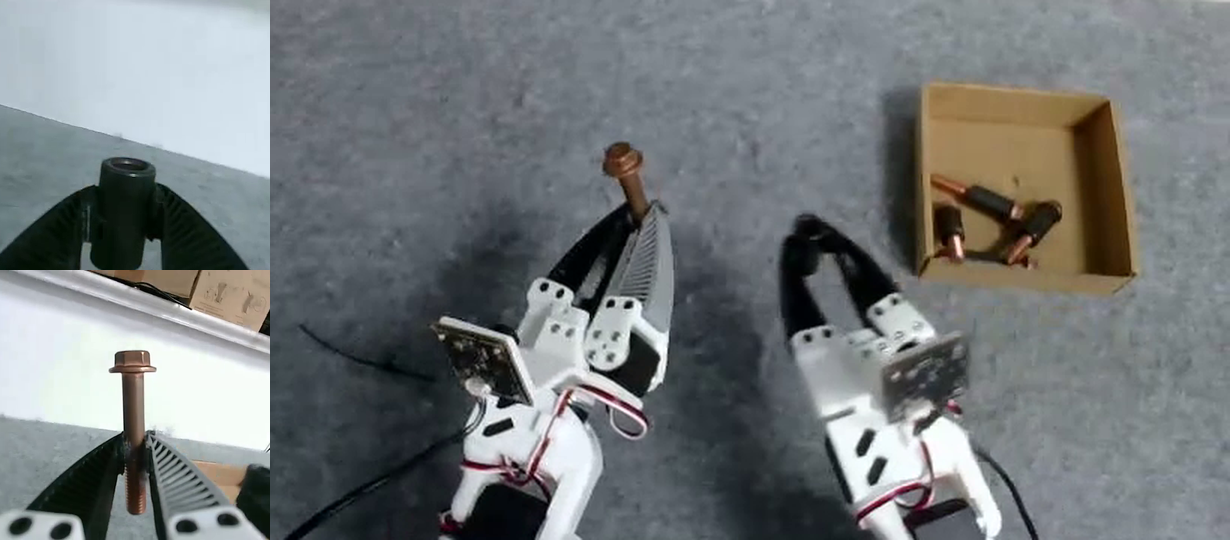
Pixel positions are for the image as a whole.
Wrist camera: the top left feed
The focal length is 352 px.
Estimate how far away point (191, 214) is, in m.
0.11
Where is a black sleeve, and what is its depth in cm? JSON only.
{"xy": [125, 209], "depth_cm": 11.2}
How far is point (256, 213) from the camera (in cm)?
38.1
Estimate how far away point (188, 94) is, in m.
0.47
